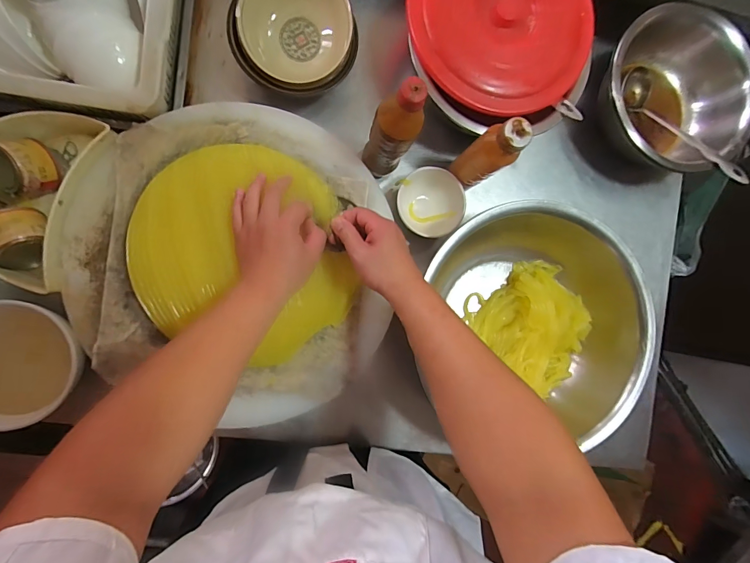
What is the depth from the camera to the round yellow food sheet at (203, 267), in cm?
50.2
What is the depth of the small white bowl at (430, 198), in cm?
59.6
